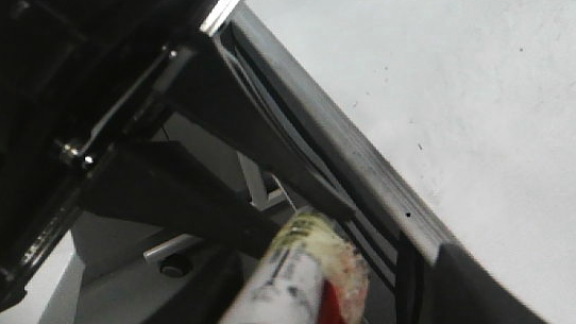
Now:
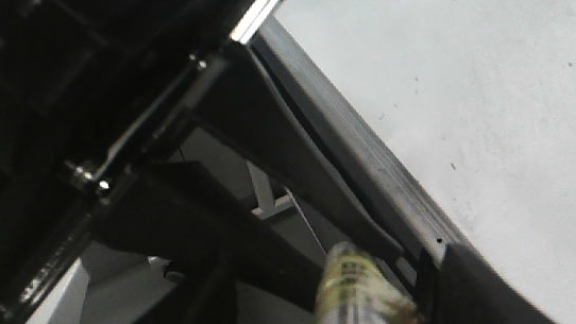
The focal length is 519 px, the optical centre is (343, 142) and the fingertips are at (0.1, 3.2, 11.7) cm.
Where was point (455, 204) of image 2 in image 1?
[422, 181]
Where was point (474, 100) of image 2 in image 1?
[437, 85]
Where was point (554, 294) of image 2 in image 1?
[508, 257]
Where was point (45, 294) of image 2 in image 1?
[42, 259]
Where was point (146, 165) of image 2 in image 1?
[127, 143]
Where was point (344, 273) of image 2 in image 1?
[292, 227]
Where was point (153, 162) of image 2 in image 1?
[134, 141]
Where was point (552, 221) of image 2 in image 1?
[506, 191]
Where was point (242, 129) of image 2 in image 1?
[214, 112]
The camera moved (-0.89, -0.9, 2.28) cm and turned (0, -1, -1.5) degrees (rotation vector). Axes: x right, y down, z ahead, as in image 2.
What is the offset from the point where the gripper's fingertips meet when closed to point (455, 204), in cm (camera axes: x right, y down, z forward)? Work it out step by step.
Same point in image 1: (422, 181)
Lens distortion: small
Corrected for the turn = (422, 181) rotated by (0, 1, 1.5) degrees = (430, 183)
Parallax in x = 430 − 455 = -25 px
Pixels from centre = 430 − 343 = 87 px
Depth = (focal length × move right − pixels from centre × move ahead) ÷ parallax = (519 × (-0.89) − 87 × 2.28) ÷ (-25) = (-461.91 − 198.36) ÷ (-25) = -660.27 ÷ (-25) = 26.4 cm
Right of the camera = (x − centre x) × depth ÷ focal length = (455 − 343) × 26.4 ÷ 519 = 5.7 cm
Down from the camera = (y − centre y) × depth ÷ focal length = (204 − 142) × 26.4 ÷ 519 = 3.2 cm
From the fingertips = (right, down, depth) − fingertips = (5.7, 3.2, 26.4) − (0.1, 3.2, 11.7) = (5.6, 0.0, 14.7) cm
Between the fingers? no
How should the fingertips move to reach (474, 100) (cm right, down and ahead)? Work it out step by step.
Same point in image 1: (437, 85)
Lens distortion: small
Corrected for the turn = (437, 85) rotated by (0, 1, 1.5) degrees = (448, 87)
Parallax in x = 448 − 474 = -26 px
Pixels from centre = 448 − 343 = 105 px
Depth = (focal length × move right − pixels from centre × move ahead) ÷ parallax = (519 × (-0.89) − 105 × 2.28) ÷ (-26) = (-461.91 − 239.4) ÷ (-26) = -701.31 ÷ (-26) = 27.0 cm
Right of the camera = (x − centre x) × depth ÷ focal length = (474 − 343) × 27.0 ÷ 519 = 6.8 cm
Down from the camera = (y − centre y) × depth ÷ focal length = (100 − 142) × 27.0 ÷ 519 = -2.2 cm
From the fingertips = (right, down, depth) − fingertips = (6.8, -2.2, 27.0) − (0.1, 3.2, 11.7) = (6.7, -5.4, 15.3) cm
Between the fingers? no
